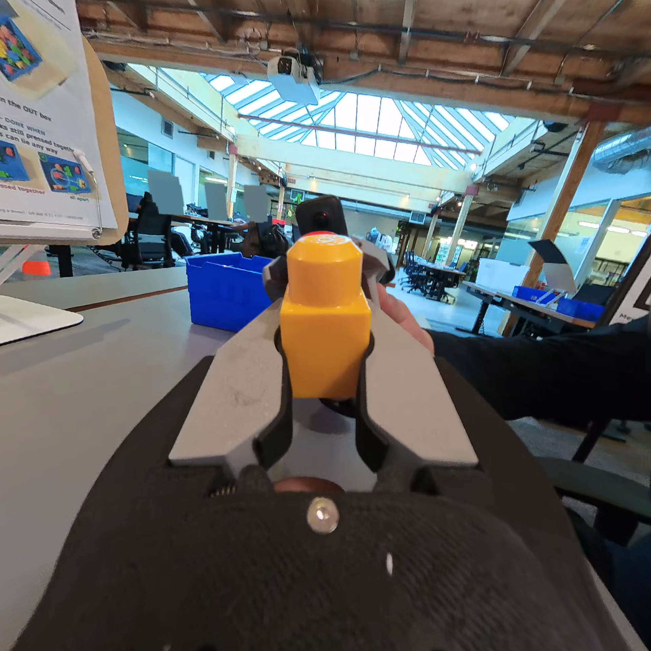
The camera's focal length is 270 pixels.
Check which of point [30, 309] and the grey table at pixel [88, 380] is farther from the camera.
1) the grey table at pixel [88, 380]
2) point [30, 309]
2
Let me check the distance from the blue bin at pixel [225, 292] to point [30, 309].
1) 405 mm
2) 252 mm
2
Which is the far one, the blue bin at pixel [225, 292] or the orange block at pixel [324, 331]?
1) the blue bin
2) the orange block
1
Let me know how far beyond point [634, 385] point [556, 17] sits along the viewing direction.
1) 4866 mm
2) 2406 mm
2
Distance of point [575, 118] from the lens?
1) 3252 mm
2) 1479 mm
1
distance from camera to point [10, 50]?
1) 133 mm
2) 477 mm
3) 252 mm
3
